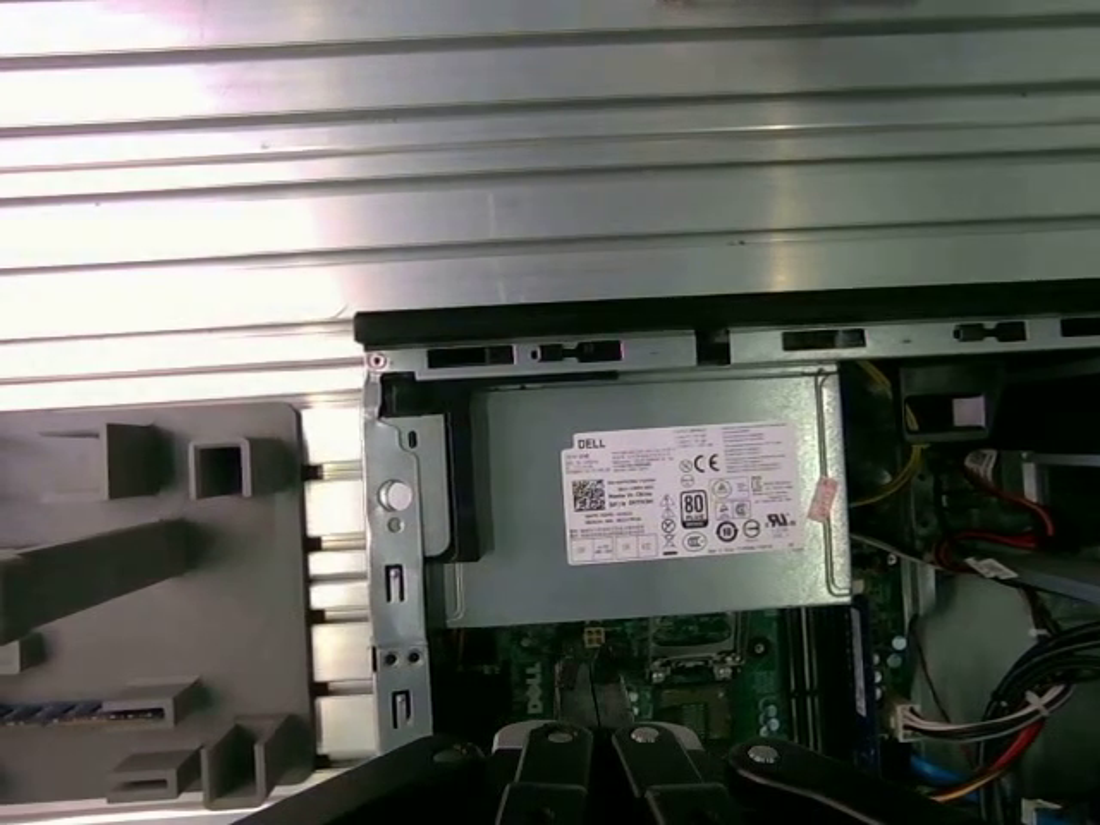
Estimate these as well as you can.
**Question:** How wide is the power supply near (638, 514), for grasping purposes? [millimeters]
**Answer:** The estimated width of the power supply near (638, 514) is 78 millimeters.

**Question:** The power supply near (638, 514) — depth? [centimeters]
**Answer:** Measured from the camera, the power supply near (638, 514) is 22.2 centimeters away.

